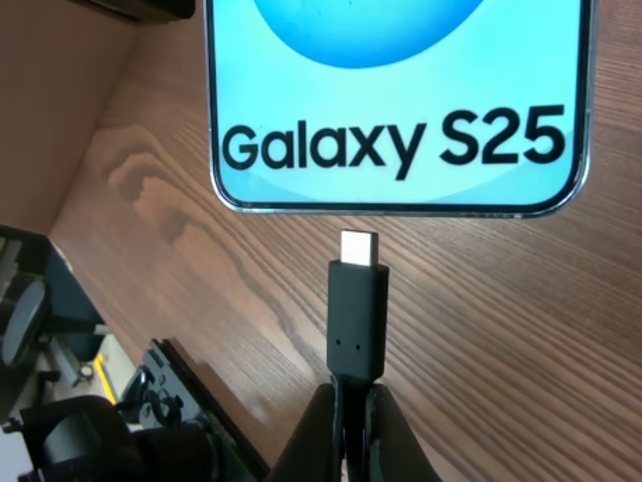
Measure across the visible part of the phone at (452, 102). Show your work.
Physical size ≈ 6.8 cm
Edges: (209, 102), (592, 102)
Apparent size = 592 - 209 = 383 px
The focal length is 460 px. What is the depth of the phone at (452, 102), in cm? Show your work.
Depth = focal length × physical size / apparent size = 460 × 6.8 / 383 = 8.2 cm
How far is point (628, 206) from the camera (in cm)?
27.0
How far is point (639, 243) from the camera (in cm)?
26.2
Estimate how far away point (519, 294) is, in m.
0.294
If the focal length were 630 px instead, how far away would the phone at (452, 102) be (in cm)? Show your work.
Depth = focal length × physical size / apparent size = 630 × 6.8 / 383 = 11.2 cm
